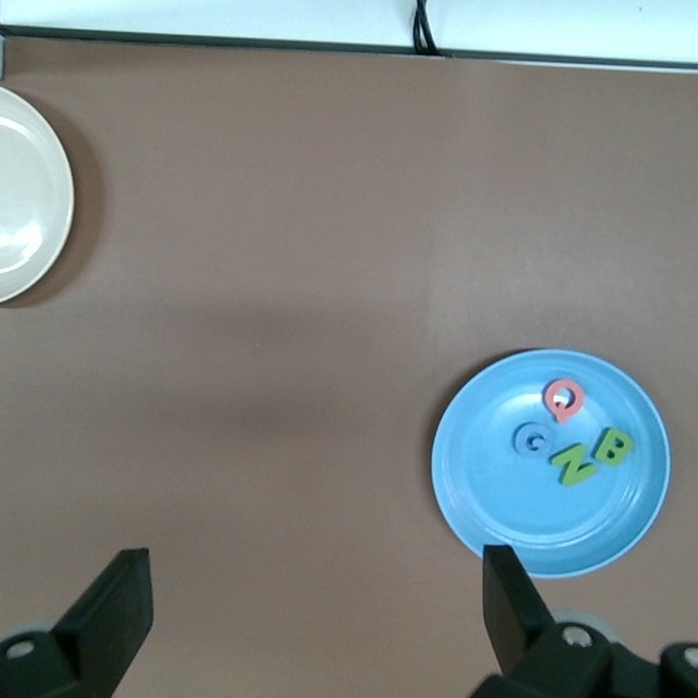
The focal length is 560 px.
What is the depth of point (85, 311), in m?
0.524
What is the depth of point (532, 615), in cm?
11.4
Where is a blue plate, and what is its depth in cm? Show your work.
Position in the image: (575, 516)
Opposite edges: (442, 418), (661, 504)
Size in pixels = √((661 − 442)² + (504 − 418)²) = 235 px
Physical size ≈ 19.7 cm
Distance = focal length × physical size ÷ size in pixels = 560 × 19.7 ÷ 235 = 46.9 cm
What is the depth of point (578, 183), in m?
0.481
